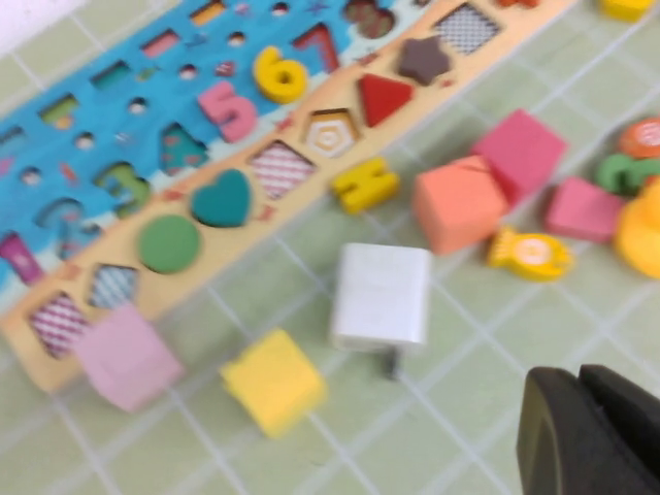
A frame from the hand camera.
**Question:** Tell me how far into the scene the spot at (300, 474) sits, measured from the camera.
**Answer:** 0.312 metres

**Question:** Tell me how far into the scene the white block at (380, 293) sits, measured from the camera.
**Answer:** 0.320 metres

**Question:** Tell me how far into the scene the spot at (598, 312) sits, measured from the camera.
**Answer:** 0.339 metres

**Question:** Tell me how far into the scene the spot at (180, 342) sits, measured from the camera.
**Answer:** 0.344 metres

**Question:** Tell me how far into the scene the spot at (489, 29) sits, measured from the camera.
**Answer:** 0.431 metres

**Question:** Tell me how far into the scene the spot at (83, 314) sits, measured from the camera.
**Answer:** 0.349 metres

**Question:** Guess how far the spot at (555, 450) is from the lens.
**Answer:** 0.087 metres

